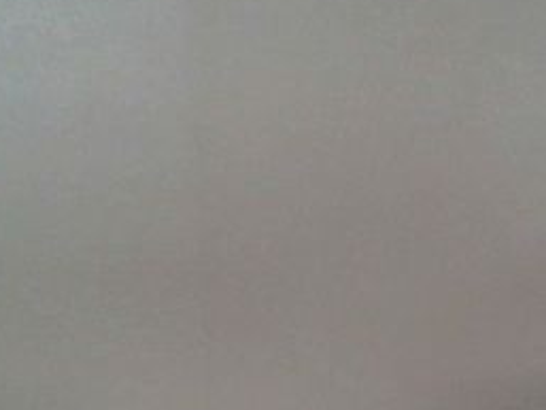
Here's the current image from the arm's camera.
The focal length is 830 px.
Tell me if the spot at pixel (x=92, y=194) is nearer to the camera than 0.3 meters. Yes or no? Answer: no
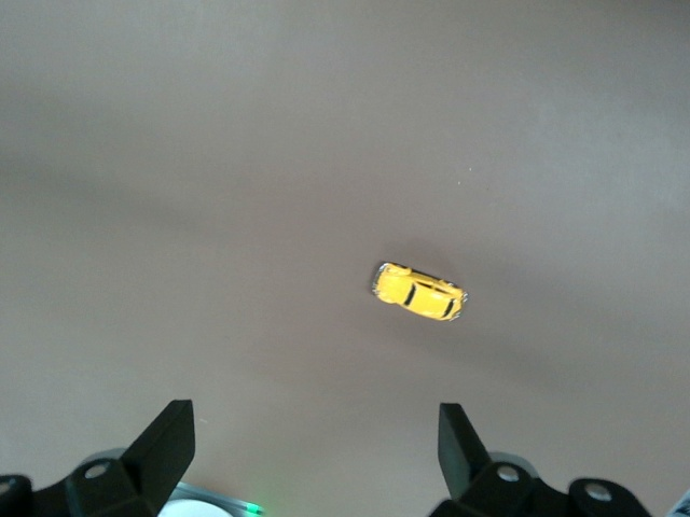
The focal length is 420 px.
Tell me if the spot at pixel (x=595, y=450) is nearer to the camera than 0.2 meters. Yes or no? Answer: no
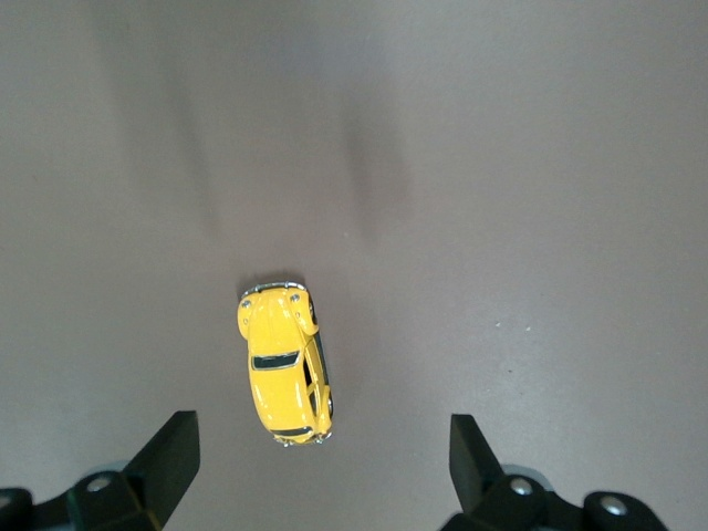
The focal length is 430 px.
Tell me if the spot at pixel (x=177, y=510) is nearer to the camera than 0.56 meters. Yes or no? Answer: yes
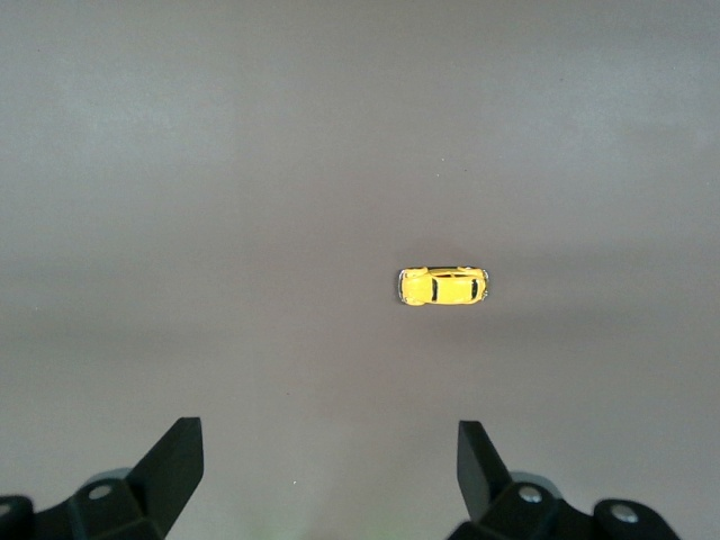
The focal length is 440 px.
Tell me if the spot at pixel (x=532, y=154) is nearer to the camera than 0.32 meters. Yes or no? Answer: no
